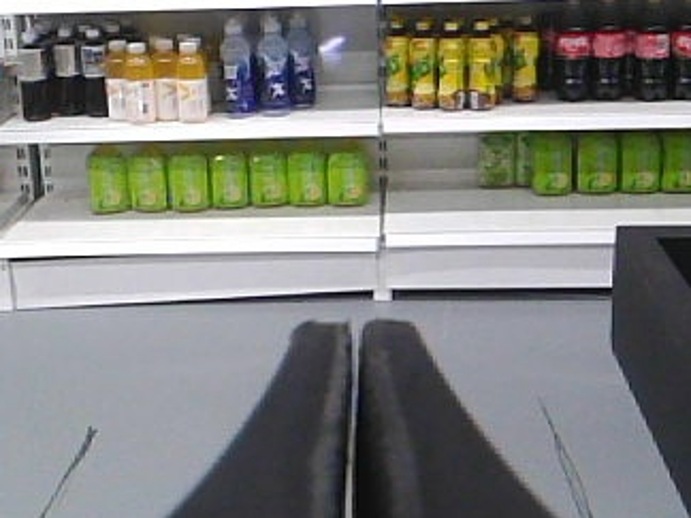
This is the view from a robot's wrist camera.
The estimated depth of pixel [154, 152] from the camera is 2.54 m.
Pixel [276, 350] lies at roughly 2.26 m from the camera.
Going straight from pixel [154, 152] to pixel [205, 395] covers 0.71 m.
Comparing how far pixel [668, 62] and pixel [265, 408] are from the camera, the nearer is pixel [265, 408].
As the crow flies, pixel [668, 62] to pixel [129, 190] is 1.32 m.
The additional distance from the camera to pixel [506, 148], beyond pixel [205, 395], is 0.54 m.
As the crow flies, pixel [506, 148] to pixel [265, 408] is 2.59 m.
